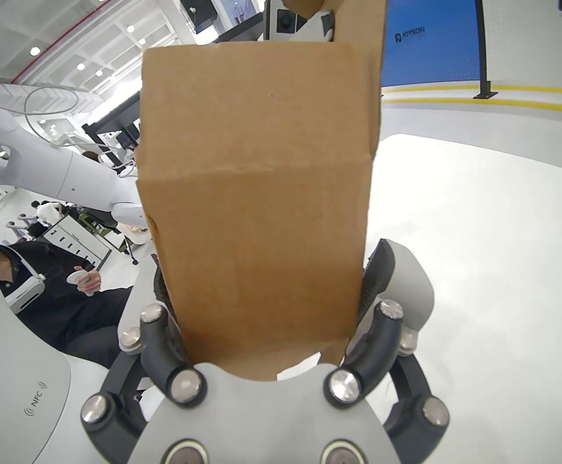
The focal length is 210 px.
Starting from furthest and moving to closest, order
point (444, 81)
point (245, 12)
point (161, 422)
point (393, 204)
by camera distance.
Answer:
point (245, 12) > point (444, 81) > point (393, 204) > point (161, 422)

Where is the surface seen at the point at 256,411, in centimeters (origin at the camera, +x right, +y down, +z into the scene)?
(-0.3, 4.5, 5.4)

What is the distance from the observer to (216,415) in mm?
53

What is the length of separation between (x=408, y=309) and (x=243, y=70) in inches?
4.02

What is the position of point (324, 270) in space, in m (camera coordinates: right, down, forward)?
(0.022, 0.015, 0.085)

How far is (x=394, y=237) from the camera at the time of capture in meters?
0.373

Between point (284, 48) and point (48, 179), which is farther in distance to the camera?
point (48, 179)

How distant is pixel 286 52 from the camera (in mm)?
68

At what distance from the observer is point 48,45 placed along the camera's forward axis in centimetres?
324.5

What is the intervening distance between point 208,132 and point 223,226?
32 millimetres

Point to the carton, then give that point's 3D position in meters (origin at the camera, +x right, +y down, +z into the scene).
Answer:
(258, 198), at (-0.004, -0.012, 0.075)

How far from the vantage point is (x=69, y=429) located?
23.9cm

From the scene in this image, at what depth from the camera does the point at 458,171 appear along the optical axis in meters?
0.407

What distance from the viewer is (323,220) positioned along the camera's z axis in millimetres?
79

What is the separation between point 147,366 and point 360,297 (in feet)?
0.269

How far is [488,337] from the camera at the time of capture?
0.715 feet

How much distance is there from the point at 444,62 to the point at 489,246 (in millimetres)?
2450

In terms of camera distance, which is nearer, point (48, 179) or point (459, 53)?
point (48, 179)
